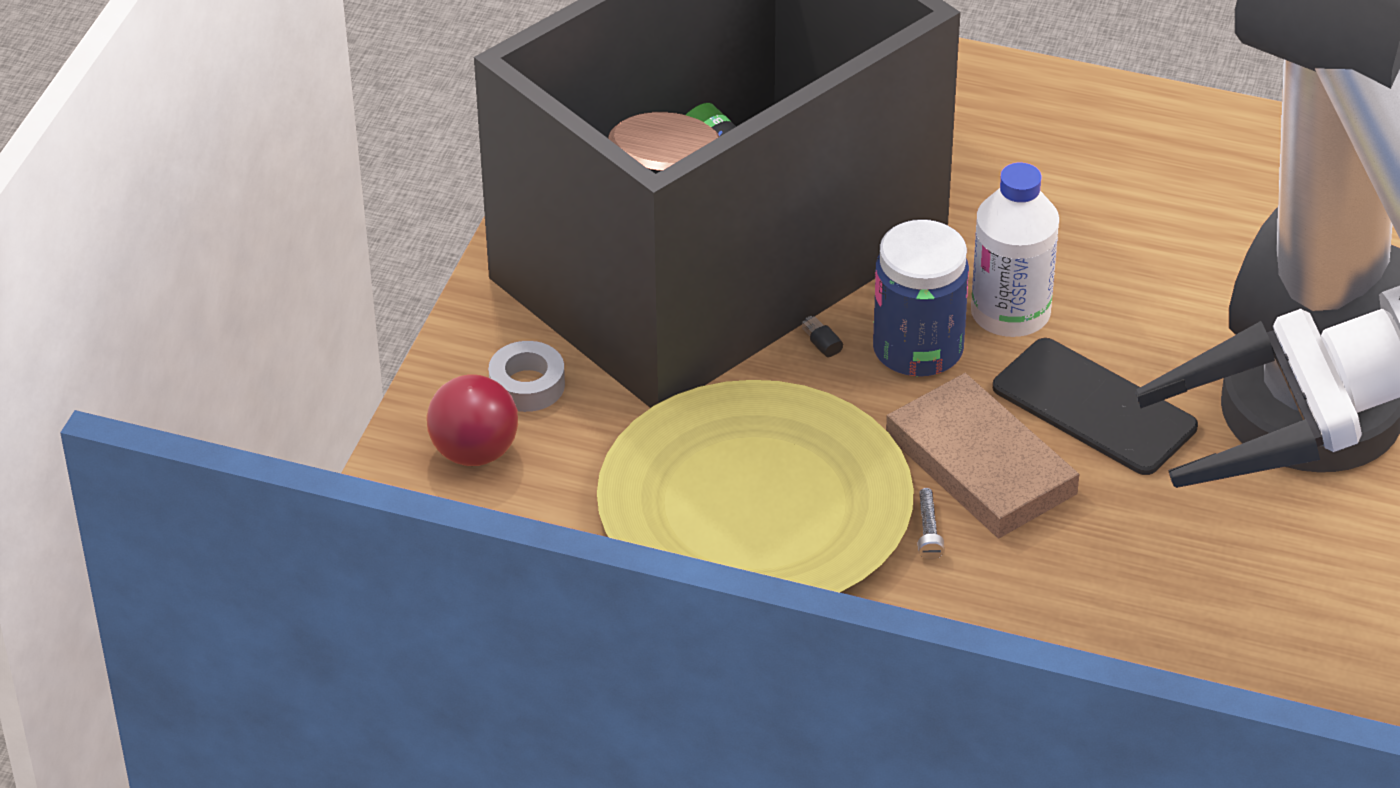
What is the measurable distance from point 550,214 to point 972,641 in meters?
0.722

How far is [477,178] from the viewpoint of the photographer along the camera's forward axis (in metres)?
3.905

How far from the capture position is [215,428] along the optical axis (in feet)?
9.934

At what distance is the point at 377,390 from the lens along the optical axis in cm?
343.1

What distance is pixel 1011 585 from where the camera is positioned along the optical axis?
8.047 feet

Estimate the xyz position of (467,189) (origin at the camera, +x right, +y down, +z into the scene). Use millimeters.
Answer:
(-261, -229, 3892)

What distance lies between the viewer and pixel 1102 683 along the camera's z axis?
1.915m

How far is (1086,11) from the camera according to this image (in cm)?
410.9

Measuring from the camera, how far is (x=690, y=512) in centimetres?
250.0

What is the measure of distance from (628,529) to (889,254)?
0.283 meters

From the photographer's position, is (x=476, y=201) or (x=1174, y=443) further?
(x=476, y=201)

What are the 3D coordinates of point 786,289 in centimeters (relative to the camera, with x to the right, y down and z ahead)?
(6.5, -7.8, 260.2)

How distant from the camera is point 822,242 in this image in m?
2.601

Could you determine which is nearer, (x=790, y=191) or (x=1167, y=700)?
(x=1167, y=700)

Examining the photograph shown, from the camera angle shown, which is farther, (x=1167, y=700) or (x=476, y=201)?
(x=476, y=201)

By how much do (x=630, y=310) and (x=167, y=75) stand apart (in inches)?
18.75

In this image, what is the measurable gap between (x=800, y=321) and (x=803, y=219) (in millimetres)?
104
